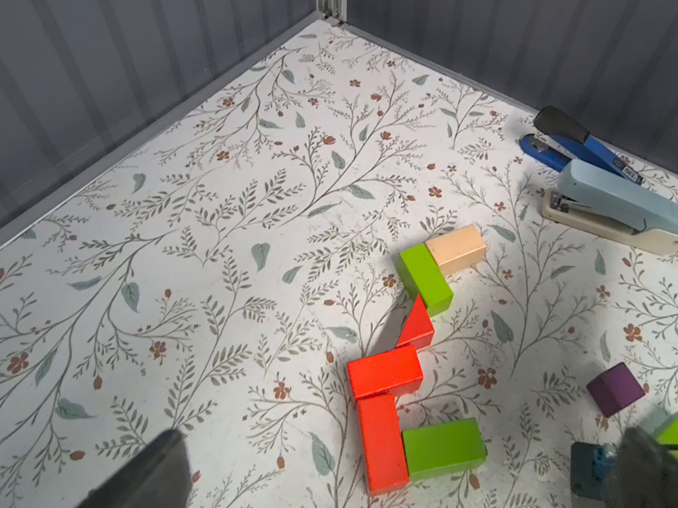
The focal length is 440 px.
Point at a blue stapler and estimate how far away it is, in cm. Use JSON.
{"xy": [592, 201], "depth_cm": 48.3}
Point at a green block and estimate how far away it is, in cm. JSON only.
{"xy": [445, 447], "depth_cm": 33.1}
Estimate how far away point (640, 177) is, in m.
0.54
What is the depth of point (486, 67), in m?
0.71
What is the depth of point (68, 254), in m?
0.42
